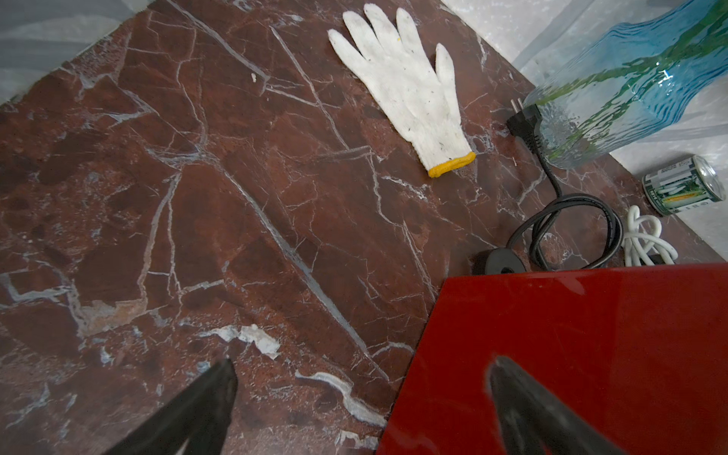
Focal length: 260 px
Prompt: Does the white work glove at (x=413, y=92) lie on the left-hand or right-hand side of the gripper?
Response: Right.

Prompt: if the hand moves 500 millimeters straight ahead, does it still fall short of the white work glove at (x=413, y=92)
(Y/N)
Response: N.

